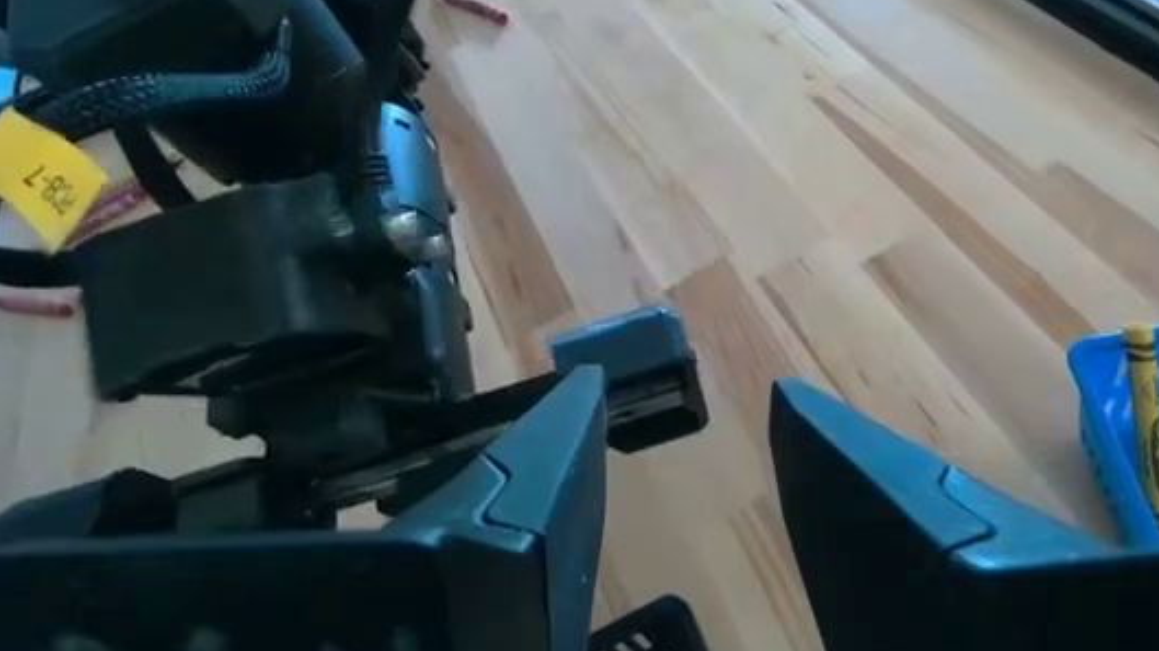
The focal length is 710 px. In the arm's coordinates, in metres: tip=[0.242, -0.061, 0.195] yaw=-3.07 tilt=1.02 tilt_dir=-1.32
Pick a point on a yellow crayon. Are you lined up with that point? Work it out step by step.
Yellow crayon: at (1140, 343)
Going straight down, the gripper lands at: (819, 637)
Offset right in the picture ≈ 0.120 m
Offset up in the picture ≈ 0.073 m
Picture right, in the arm's axes = (cos(yaw), sin(yaw)) = (cos(-3.07), sin(-3.07)) = (-0.997, -0.072)
Picture up, in the arm's axes = (-sin(yaw), cos(yaw)) = (0.072, -0.997)
Move = offset right * picture right + offset up * picture up = 0.120 * (-0.997, -0.072) + 0.073 * (0.072, -0.997) = (-0.114, -0.081) m
Target = tip + move = (0.242, -0.061) + (-0.114, -0.081) = (0.128, -0.142) m
Length of the move = sqrt((-0.114)^2 + (-0.081)^2) = 0.140 m
Lined up (within 0.02 m)? 0.140 >= 0.02, so no
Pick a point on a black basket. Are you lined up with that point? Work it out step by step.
Black basket: at (649, 643)
Going straight down, the gripper lands at: (819, 637)
Offset right in the picture ≈ -0.055 m
Offset up in the picture ≈ -0.006 m
Picture right, in the arm's axes = (cos(yaw), sin(yaw)) = (cos(-3.07), sin(-3.07)) = (-0.997, -0.072)
Picture up, in the arm's axes = (-sin(yaw), cos(yaw)) = (0.072, -0.997)
Move = offset right * picture right + offset up * picture up = -0.055 * (-0.997, -0.072) + (-0.006) * (0.072, -0.997) = (0.054, 0.010) m
Target = tip + move = (0.242, -0.061) + (0.054, 0.010) = (0.296, -0.051) m
Length of the move = sqrt(0.054^2 + 0.010^2) = 0.055 m
Lined up (within 0.02 m)? 0.055 >= 0.02, so no
